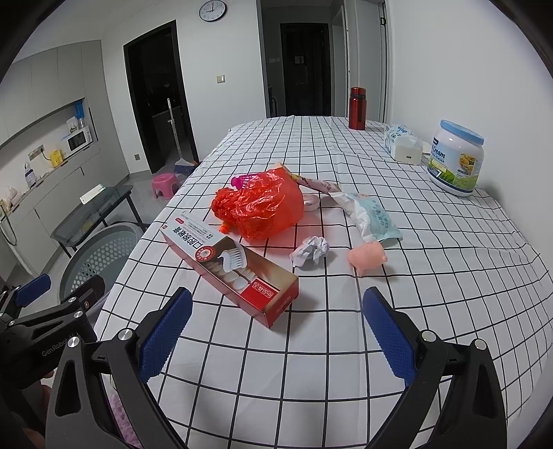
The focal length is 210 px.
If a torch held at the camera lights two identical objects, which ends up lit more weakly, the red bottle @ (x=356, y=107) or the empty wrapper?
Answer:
the red bottle
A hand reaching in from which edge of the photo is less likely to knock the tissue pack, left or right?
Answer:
left
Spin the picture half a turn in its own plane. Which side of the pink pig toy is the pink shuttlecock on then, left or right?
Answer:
right
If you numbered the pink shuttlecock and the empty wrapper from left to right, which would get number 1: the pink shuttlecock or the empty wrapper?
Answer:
the pink shuttlecock
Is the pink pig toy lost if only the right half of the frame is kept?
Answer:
no
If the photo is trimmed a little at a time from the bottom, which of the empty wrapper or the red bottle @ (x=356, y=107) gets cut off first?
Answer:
the empty wrapper
